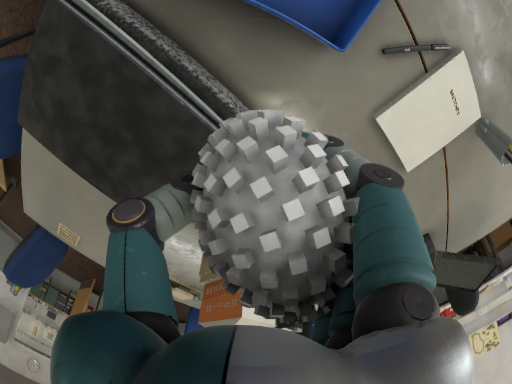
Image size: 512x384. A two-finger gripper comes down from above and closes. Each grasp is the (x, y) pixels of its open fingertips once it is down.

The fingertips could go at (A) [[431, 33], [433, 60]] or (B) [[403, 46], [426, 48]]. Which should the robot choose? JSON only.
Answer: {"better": "A", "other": "too_narrow"}

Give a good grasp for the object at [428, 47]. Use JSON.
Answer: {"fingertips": [[415, 37], [417, 56]]}

